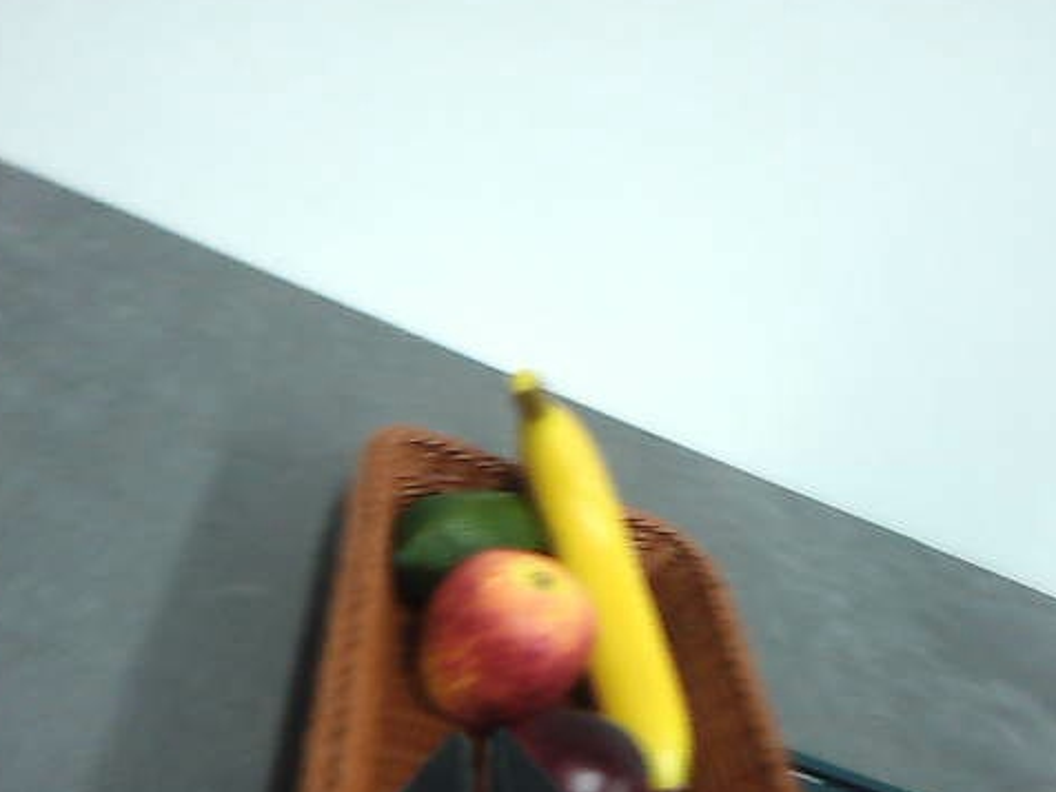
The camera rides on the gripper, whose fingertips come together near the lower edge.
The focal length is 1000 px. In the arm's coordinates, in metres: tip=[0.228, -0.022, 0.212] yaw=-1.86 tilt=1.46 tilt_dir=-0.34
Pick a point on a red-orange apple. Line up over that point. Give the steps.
Red-orange apple: at (506, 631)
Where the gripper would land: below the image
Error right in the image ≈ 0.060 m
Error up in the image ≈ 0.226 m
Image right, in the arm's axes = (cos(yaw), sin(yaw)) = (cos(-1.86), sin(-1.86)) = (-0.285, -0.958)
Image up, in the arm's axes = (-sin(yaw), cos(yaw)) = (0.958, -0.285)
Move = error right × image right + error up × image up = 0.060 × (-0.285, -0.958) + 0.226 × (0.958, -0.285) = (0.199, -0.122) m
Target = tip + move = (0.228, -0.022) + (0.199, -0.122) = (0.427, -0.144) m
Length of the move = √(0.199² + (-0.122)²) = 0.233 m
Lined up already (within 0.02 m)? 0.233 ≥ 0.02, so no
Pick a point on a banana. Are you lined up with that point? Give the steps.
Banana: at (602, 582)
Where the gripper would land: below the image
Error right in the image ≈ 0.109 m
Error up in the image ≈ 0.295 m
Image right, in the arm's axes = (cos(yaw), sin(yaw)) = (cos(-1.86), sin(-1.86)) = (-0.285, -0.958)
Image up, in the arm's axes = (-sin(yaw), cos(yaw)) = (0.958, -0.285)
Move = error right × image right + error up × image up = 0.109 × (-0.285, -0.958) + 0.295 × (0.958, -0.285) = (0.252, -0.188) m
Target = tip + move = (0.228, -0.022) + (0.252, -0.188) = (0.480, -0.210) m
Length of the move = √(0.252² + (-0.188)²) = 0.314 m
Lined up (within 0.02 m)? 0.314 ≥ 0.02, so no
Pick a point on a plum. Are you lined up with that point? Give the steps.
Plum: at (595, 768)
Where the gripper would land: below the image
Error right in the image ≈ 0.093 m
Error up in the image ≈ 0.168 m
Image right, in the arm's axes = (cos(yaw), sin(yaw)) = (cos(-1.86), sin(-1.86)) = (-0.285, -0.958)
Image up, in the arm's axes = (-sin(yaw), cos(yaw)) = (0.958, -0.285)
Move = error right × image right + error up × image up = 0.093 × (-0.285, -0.958) + 0.168 × (0.958, -0.285) = (0.134, -0.137) m
Target = tip + move = (0.228, -0.022) + (0.134, -0.137) = (0.362, -0.159) m
Length of the move = √(0.134² + (-0.137)²) = 0.192 m
Lined up (within 0.02 m)? 0.192 ≥ 0.02, so no
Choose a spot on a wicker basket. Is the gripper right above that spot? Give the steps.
Wicker basket: at (336, 722)
Where the gripper would land: below the image
Error right in the image ≈ 0.004 m
Error up in the image ≈ 0.152 m
Image right, in the arm's axes = (cos(yaw), sin(yaw)) = (cos(-1.86), sin(-1.86)) = (-0.285, -0.958)
Image up, in the arm's axes = (-sin(yaw), cos(yaw)) = (0.958, -0.285)
Move = error right × image right + error up × image up = 0.004 × (-0.285, -0.958) + 0.152 × (0.958, -0.285) = (0.144, -0.047) m
Target = tip + move = (0.228, -0.022) + (0.144, -0.047) = (0.372, -0.069) m
Length of the move = √(0.144² + (-0.047)²) = 0.151 m
Lined up (within 0.02 m)? 0.151 ≥ 0.02, so no
